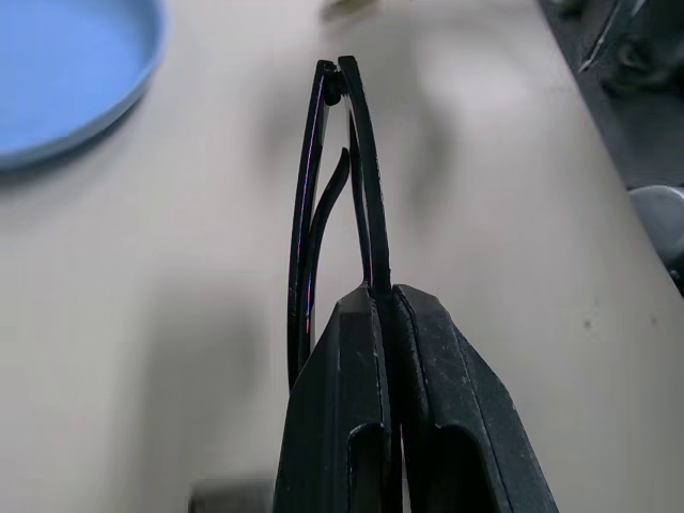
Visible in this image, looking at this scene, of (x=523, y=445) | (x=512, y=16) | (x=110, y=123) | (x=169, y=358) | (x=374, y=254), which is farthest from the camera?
(x=512, y=16)

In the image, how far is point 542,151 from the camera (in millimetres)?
257

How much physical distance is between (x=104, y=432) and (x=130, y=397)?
1.6cm

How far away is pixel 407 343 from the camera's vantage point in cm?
7.1

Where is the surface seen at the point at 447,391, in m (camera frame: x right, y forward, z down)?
(0.016, 0.063, 0.020)

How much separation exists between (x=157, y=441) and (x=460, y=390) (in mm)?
147

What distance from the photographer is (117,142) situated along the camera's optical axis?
0.23 meters

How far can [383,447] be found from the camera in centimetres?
6.0

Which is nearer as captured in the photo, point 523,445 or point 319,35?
point 523,445

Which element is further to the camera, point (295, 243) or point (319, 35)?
point (319, 35)

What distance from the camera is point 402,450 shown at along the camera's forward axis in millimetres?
65

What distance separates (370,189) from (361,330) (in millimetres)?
38

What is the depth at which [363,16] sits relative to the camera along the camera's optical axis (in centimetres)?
29.6

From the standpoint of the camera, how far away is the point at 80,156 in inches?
8.76

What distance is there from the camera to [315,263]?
4.30 inches

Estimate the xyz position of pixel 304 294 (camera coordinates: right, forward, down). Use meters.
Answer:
(-0.010, 0.105, 0.009)

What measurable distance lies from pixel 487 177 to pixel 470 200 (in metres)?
0.02

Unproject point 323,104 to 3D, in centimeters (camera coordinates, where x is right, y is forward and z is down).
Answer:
(-0.5, 11.4, -4.2)

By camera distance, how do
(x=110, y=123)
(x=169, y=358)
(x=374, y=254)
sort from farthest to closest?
(x=110, y=123) > (x=169, y=358) > (x=374, y=254)

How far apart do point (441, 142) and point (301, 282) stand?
0.582 ft

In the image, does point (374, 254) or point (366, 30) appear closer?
point (374, 254)

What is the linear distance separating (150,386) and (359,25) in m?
0.26

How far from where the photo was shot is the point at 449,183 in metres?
0.24
